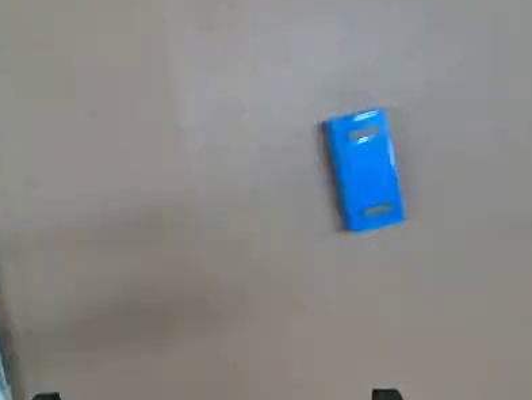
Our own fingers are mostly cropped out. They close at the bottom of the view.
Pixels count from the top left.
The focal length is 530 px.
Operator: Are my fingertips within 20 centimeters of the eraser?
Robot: no
